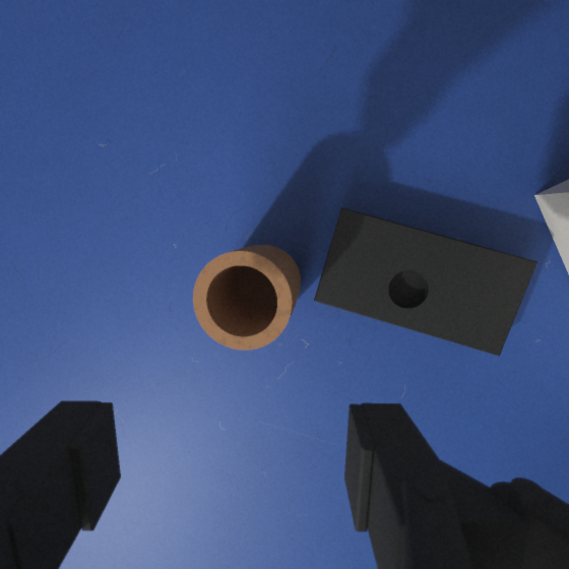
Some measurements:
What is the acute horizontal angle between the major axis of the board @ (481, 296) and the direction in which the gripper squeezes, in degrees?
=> 15 degrees
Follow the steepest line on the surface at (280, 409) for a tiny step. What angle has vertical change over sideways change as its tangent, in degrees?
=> 0 degrees
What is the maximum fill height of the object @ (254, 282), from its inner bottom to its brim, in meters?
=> 0.04 metres
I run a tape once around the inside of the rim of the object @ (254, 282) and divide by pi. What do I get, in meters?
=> 0.02 metres
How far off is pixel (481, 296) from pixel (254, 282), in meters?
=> 0.08 metres
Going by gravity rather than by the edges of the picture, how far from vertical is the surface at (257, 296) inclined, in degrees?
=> 90 degrees
